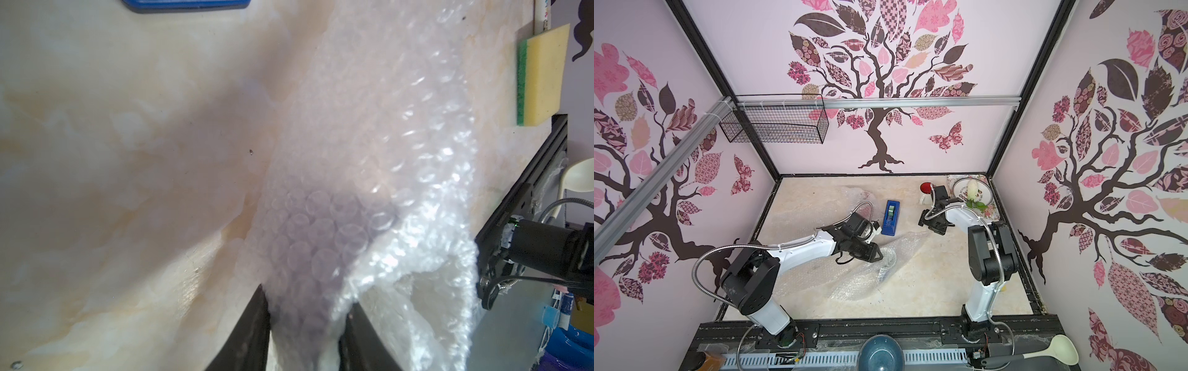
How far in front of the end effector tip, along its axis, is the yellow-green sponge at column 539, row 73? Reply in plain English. About 0.254m.
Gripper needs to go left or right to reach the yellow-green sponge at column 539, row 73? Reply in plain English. Hmm, right.
